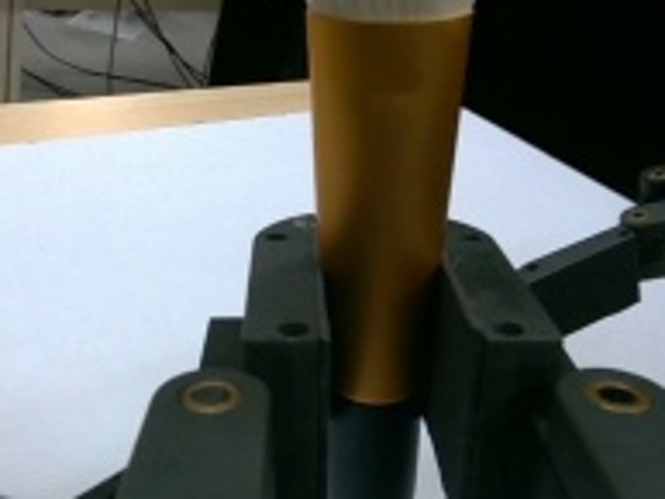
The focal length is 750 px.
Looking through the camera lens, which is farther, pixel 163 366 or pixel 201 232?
pixel 201 232

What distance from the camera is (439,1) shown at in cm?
7.5

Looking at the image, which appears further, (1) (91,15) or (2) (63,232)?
(1) (91,15)

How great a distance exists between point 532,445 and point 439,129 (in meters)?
0.035

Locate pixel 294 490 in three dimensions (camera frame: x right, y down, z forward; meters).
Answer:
(-0.004, 0.026, 0.082)

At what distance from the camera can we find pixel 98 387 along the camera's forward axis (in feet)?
0.973

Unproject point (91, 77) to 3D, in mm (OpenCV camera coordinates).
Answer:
(-715, -511, 2173)

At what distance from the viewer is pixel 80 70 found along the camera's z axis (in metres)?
2.198

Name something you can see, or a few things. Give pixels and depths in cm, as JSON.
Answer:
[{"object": "gold ferrule", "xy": [387, 211], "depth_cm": 8.5}]

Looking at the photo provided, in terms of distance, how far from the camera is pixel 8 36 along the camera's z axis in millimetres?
1636

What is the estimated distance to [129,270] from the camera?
365 mm

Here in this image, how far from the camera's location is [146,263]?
1.227ft

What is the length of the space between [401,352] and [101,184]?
364mm

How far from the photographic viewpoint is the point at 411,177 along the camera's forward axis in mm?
84

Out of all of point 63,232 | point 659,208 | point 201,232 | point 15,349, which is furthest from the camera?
point 201,232

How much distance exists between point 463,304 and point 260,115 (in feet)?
1.796

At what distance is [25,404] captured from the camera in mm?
279
